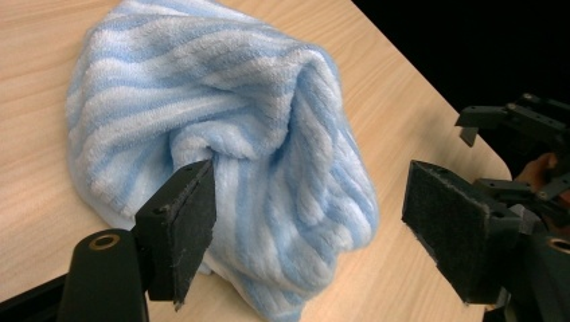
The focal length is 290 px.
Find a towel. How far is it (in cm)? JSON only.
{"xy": [222, 128], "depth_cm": 16.0}
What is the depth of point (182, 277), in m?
0.074
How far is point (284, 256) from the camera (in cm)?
14.0
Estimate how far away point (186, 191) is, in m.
0.079
